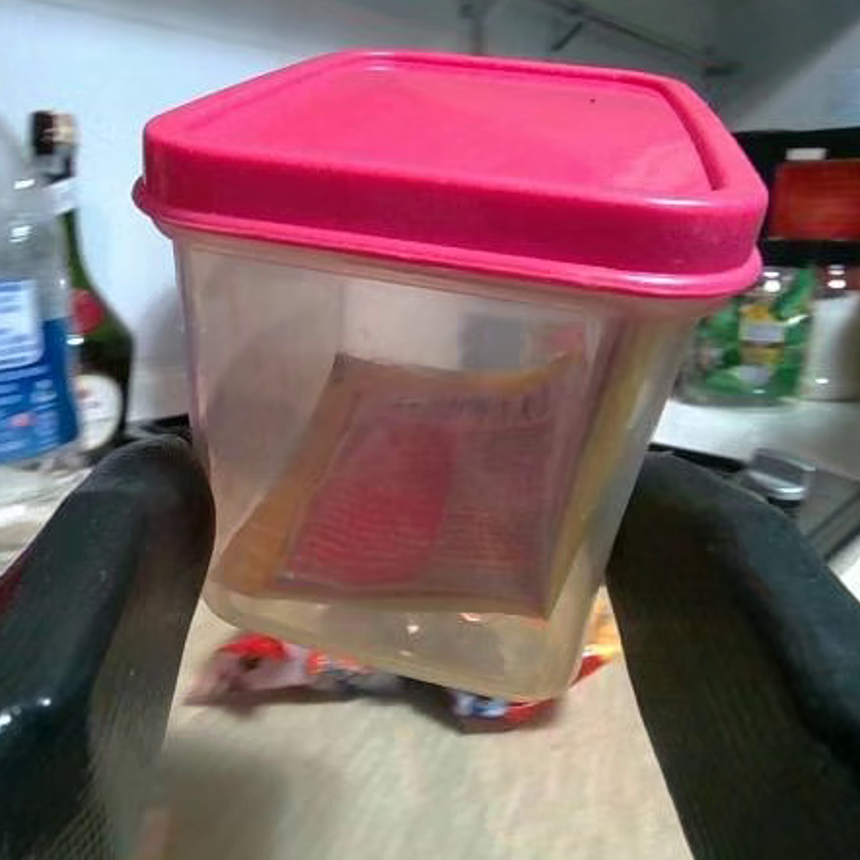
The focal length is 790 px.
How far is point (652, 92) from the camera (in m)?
0.127
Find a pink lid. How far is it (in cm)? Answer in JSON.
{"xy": [382, 181], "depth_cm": 7.4}
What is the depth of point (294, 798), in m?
0.227
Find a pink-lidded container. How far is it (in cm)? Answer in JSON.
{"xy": [452, 259], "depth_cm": 7.4}
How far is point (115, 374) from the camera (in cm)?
56.4
